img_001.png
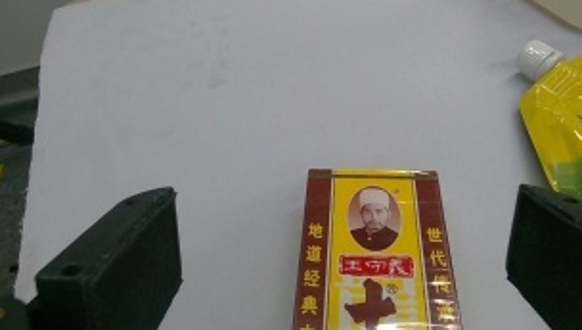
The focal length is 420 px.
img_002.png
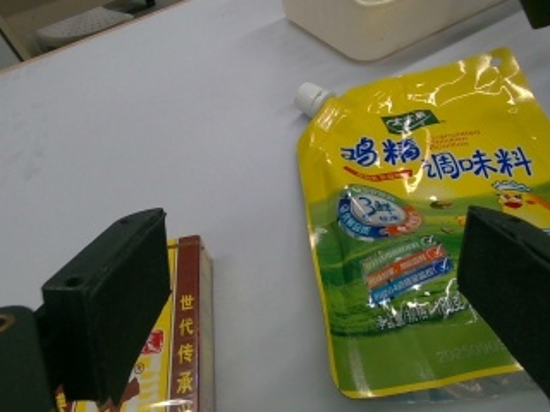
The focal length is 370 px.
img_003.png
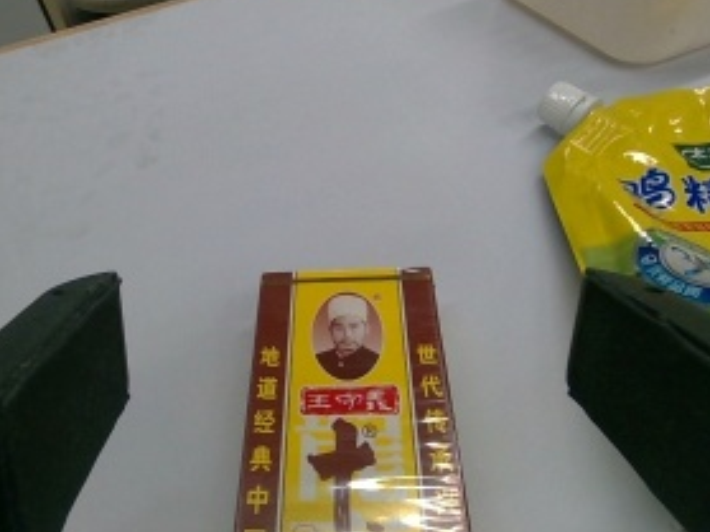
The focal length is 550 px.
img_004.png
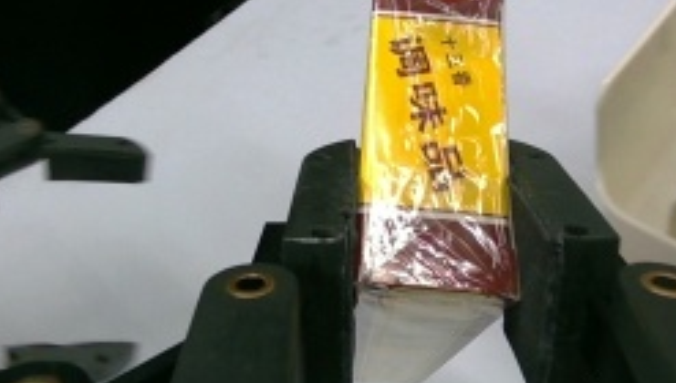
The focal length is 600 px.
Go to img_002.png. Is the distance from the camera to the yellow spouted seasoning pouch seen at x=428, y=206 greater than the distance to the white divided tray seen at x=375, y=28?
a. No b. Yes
a.
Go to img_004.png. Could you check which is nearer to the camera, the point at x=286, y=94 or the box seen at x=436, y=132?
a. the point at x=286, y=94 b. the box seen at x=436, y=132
b.
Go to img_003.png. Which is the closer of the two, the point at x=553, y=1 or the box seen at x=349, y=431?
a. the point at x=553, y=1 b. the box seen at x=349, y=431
b.
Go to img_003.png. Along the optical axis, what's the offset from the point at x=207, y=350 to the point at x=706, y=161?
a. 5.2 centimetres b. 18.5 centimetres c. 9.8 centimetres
a.
